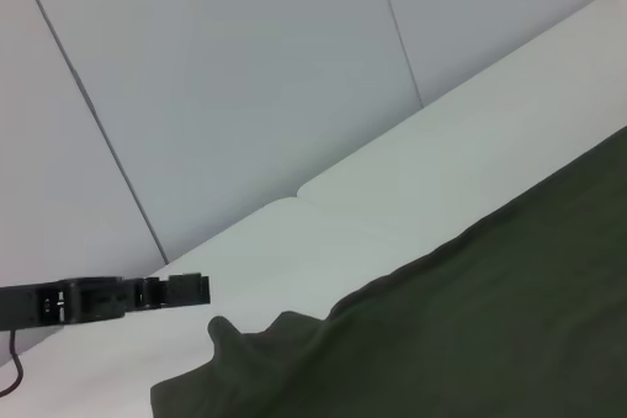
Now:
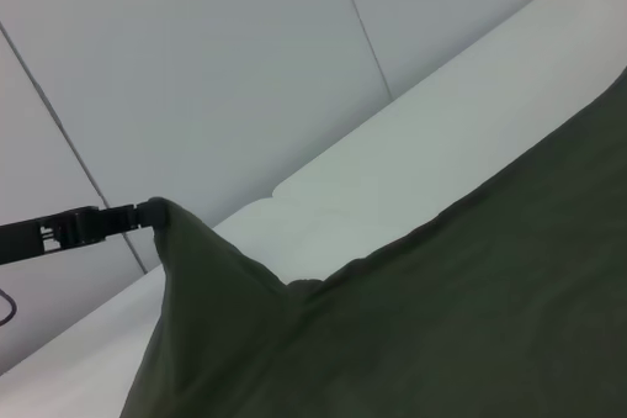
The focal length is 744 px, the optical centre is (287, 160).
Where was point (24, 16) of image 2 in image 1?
[62, 7]
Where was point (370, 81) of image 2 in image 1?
[401, 88]
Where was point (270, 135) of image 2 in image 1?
[298, 136]
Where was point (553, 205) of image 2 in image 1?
[583, 231]
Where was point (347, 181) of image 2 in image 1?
[374, 189]
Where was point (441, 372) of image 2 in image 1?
[462, 397]
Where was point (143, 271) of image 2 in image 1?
[165, 265]
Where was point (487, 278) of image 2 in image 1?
[512, 302]
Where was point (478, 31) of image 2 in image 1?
[513, 42]
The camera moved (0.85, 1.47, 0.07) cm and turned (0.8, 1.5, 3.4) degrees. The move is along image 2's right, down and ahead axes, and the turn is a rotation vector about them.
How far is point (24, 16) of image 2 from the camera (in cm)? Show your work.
Same point in image 1: (62, 7)
Lens distortion: small
Without the rotation = (62, 7) rotated by (-0.8, -1.5, -3.4) degrees = (33, 31)
Parallax in y = 31 − 16 = 15 px
Pixels from centre = 31 − 160 = -129 px
Depth = (focal length × move down − pixels from centre × move ahead) / parallax = (744 × 1.47 − (-129) × 0.07) / 15 = (1093.68 − (-9.03)) / 15 = 1102.71 / 15 = 73.5 cm
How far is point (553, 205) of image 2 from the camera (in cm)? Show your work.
Same point in image 1: (583, 231)
Lens distortion: small
Without the rotation = (583, 231) rotated by (-0.8, -1.5, -3.4) degrees = (565, 224)
Parallax in y = 224 − 205 = 19 px
Pixels from centre = 224 − 160 = 64 px
Depth = (focal length × move down − pixels from centre × move ahead) / parallax = (744 × 1.47 − 64 × 0.07) / 19 = (1093.68 − 4.48) / 19 = 1089.2 / 19 = 57.3 cm
